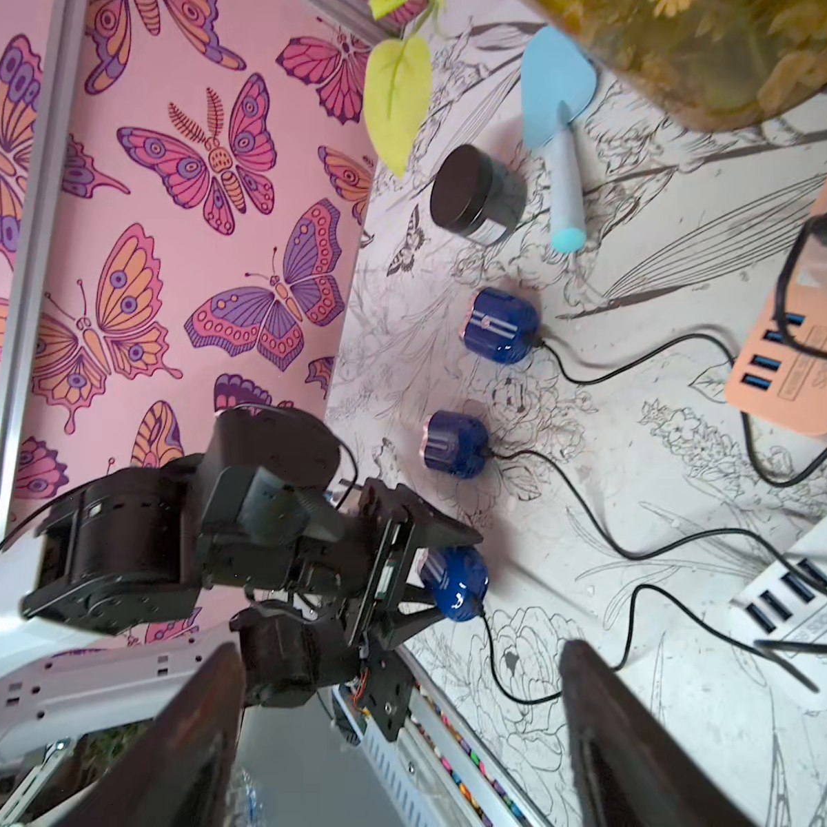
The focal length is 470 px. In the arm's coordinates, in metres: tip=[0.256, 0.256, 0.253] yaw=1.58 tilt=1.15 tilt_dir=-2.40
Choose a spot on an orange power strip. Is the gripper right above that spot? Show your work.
Orange power strip: at (823, 396)
Going straight down, the gripper lands at: (797, 609)
Offset right in the image ≈ 0.027 m
Offset up in the image ≈ 0.086 m
Image right, in the arm's axes = (cos(yaw), sin(yaw)) = (cos(1.58), sin(1.58)) = (-0.009, 1.000)
Image up, in the arm's axes = (-sin(yaw), cos(yaw)) = (-1.000, -0.009)
Move = offset right * image right + offset up * image up = 0.027 * (-0.009, 1.000) + 0.086 * (-1.000, -0.009) = (-0.086, 0.026) m
New position = tip + move = (0.256, 0.256) + (-0.086, 0.026) = (0.170, 0.282) m
Distance to move = sqrt((-0.086)^2 + 0.026^2) = 0.090 m
Lined up (within 0.02 m)? 0.090 >= 0.02, so no
